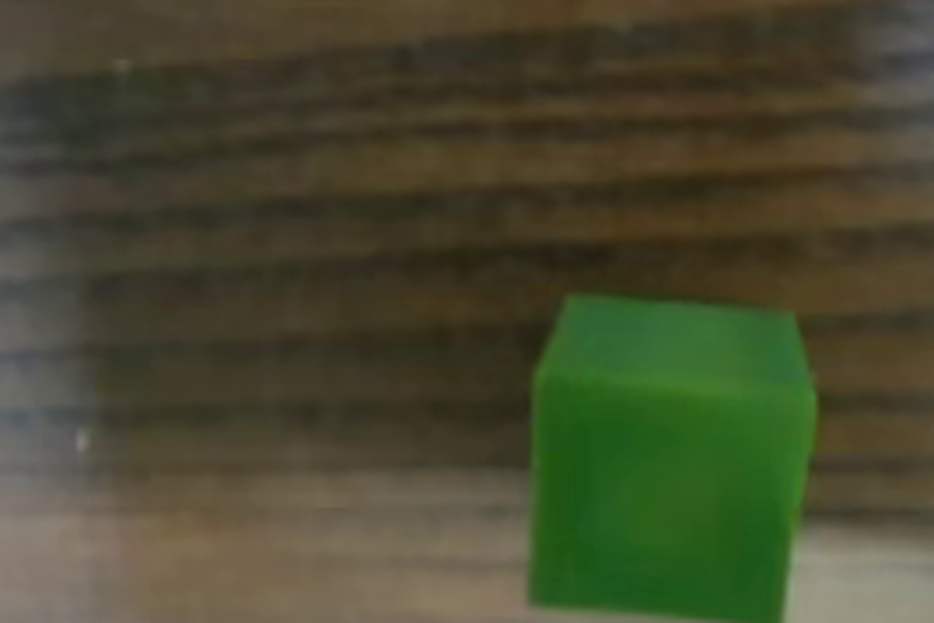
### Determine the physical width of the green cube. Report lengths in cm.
2.5

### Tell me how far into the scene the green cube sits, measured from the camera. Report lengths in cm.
10.4

